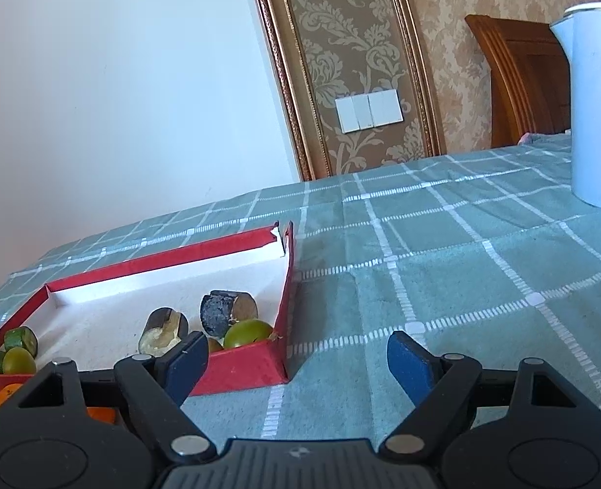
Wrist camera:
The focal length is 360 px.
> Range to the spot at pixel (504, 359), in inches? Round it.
7 inches
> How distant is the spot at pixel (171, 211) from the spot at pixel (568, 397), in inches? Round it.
38 inches
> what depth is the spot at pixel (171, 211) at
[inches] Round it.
37 inches
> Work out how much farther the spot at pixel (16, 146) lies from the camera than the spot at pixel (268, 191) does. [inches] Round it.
4 inches
